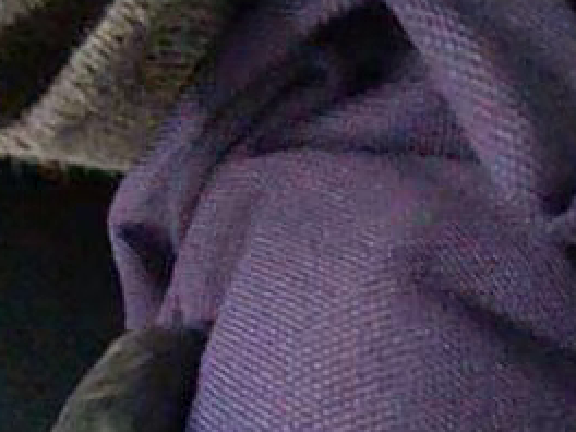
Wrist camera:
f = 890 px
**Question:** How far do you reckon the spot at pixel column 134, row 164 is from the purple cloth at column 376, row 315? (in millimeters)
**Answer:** ~37 mm.

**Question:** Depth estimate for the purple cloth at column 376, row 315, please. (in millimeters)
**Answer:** ~76 mm.

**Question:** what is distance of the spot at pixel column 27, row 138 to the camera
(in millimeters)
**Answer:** ~86 mm.

